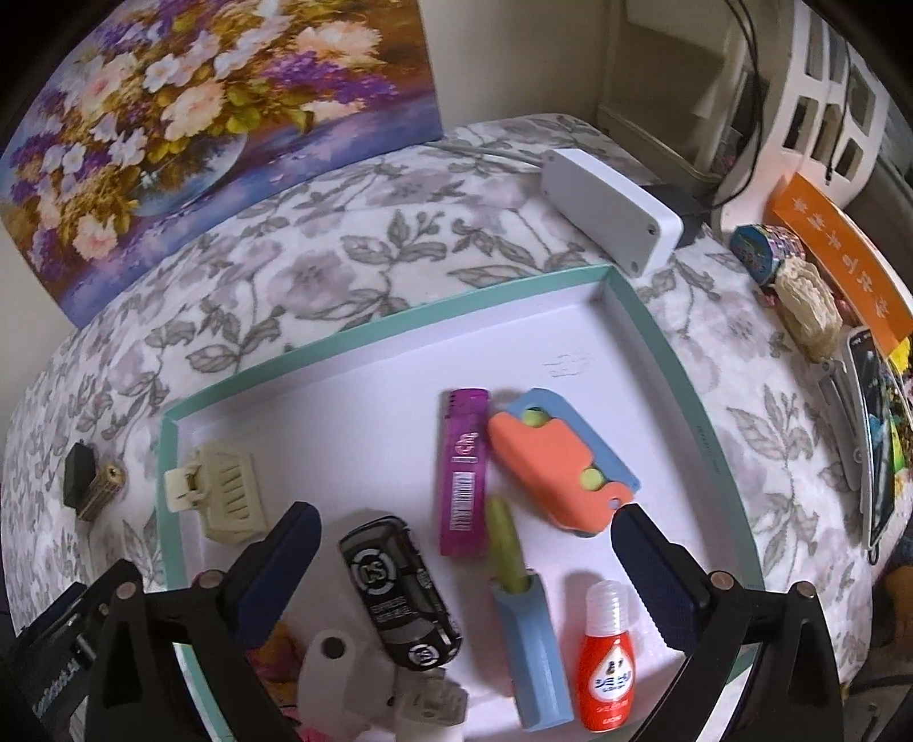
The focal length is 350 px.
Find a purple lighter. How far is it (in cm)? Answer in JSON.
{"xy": [465, 474], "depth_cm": 15.0}
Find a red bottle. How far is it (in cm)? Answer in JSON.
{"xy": [606, 649], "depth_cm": 10.8}
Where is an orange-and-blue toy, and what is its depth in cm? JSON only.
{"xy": [554, 463], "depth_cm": 14.0}
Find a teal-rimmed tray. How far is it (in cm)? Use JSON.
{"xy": [399, 319], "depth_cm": 16.8}
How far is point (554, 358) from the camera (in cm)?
18.1
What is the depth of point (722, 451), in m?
0.13
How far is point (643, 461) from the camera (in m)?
0.16
